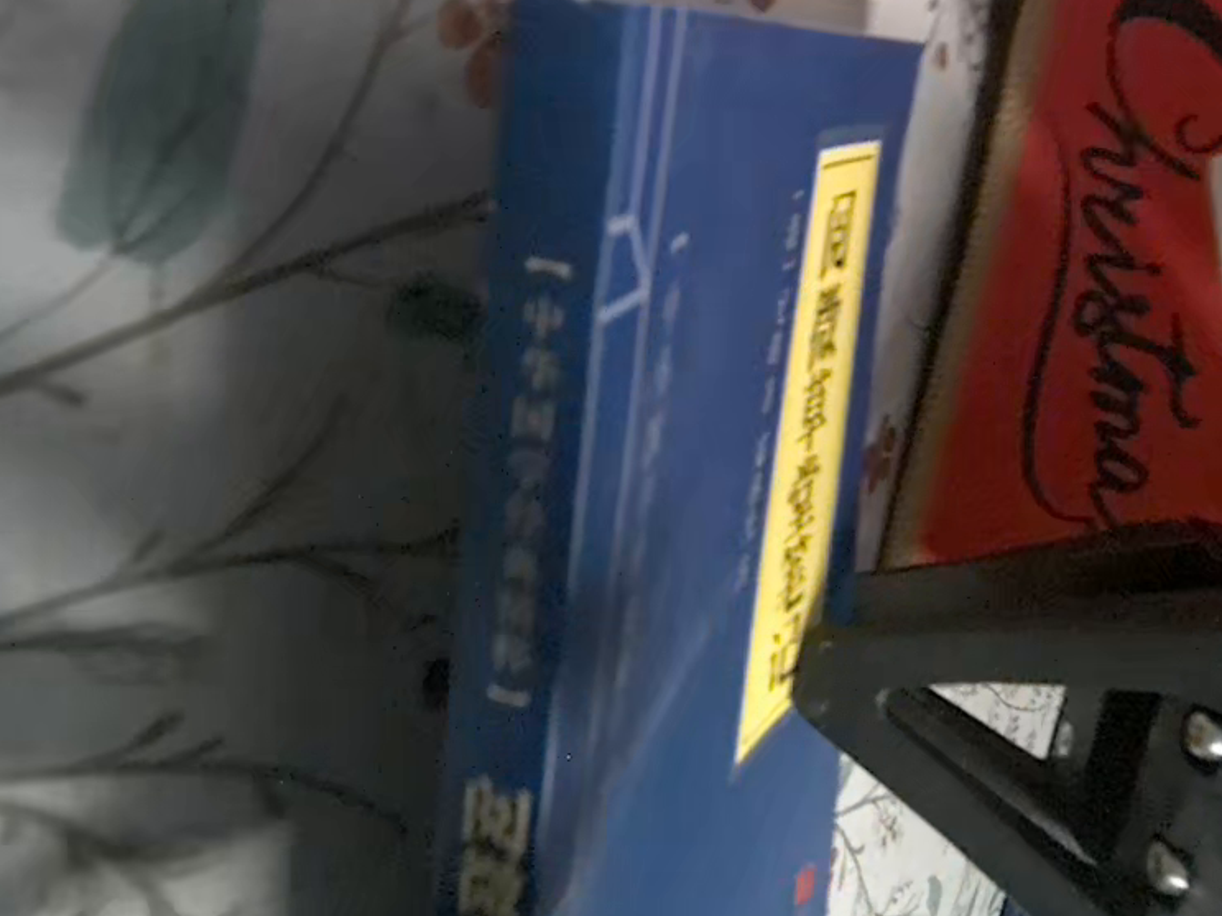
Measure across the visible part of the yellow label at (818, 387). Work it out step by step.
Real size ≈ 8.3 cm
Endpoints: (767, 734), (854, 144)
Size in pixels = √((854 − 767)² + (734 − 144)²) = 596 px
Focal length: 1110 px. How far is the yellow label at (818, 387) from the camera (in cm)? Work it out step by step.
Depth = focal length × real size ÷ size in pixels = 1110 × 8.3 ÷ 596 = 15.5 cm
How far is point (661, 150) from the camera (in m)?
0.103
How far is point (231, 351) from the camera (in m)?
0.096
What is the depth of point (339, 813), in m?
0.118
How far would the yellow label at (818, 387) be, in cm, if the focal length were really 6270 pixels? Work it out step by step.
Depth = focal length × real size ÷ size in pixels = 6270 × 8.3 ÷ 596 = 87.3 cm
